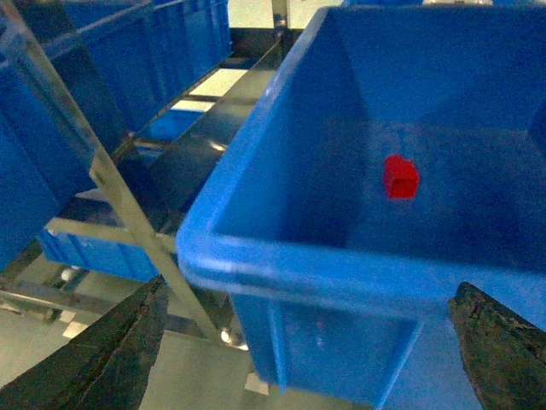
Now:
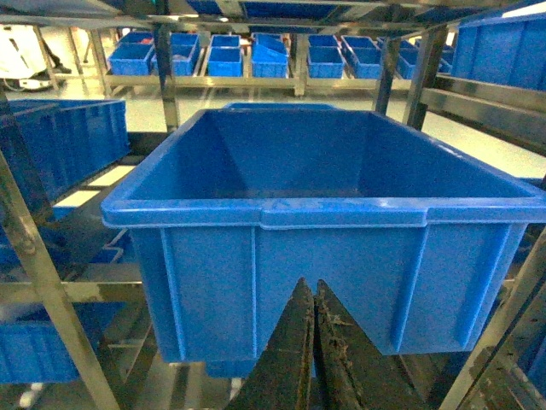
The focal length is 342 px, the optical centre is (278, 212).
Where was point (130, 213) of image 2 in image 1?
[221, 270]
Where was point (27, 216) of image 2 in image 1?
[114, 170]
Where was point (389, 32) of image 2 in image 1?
out of view
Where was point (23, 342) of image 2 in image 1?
[136, 252]
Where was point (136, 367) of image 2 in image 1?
hidden
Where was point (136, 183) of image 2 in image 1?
[233, 182]
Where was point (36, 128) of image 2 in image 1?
[129, 34]
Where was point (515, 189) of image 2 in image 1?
out of view
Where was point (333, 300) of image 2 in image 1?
on the gripper
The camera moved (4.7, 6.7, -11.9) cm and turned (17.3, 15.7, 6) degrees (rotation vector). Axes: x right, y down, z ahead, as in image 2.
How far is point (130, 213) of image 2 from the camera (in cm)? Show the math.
Match in image 1: (221, 270)
Lens distortion: small
Without the rotation = (221, 270) rotated by (-17.3, -15.7, -6) degrees = (118, 411)
Shift in y = 411 - 213 = 198 px
Pixels from centre = 411 - 212 = 199 px
Depth = (focal length * move down - pixels from centre * move ahead) / shift = (342 * 6.7 - 199 * (-11.9)) / 198 = (2291.4 - (-2368.1)) / 198 = 4659.5 / 198 = 23.5 cm
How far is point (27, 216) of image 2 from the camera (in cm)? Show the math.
Match in image 1: (114, 170)
Lens distortion: small
Without the rotation = (114, 170) rotated by (-17.3, -15.7, -6) degrees = (-26, 304)
Shift in y = 304 - 216 = 88 px
Pixels from centre = 304 - 212 = 92 px
Depth = (focal length * move down - pixels from centre * move ahead) / shift = (342 * 6.7 - 92 * (-11.9)) / 88 = (2291.4 - (-1094.8)) / 88 = 3386.2 / 88 = 38.5 cm
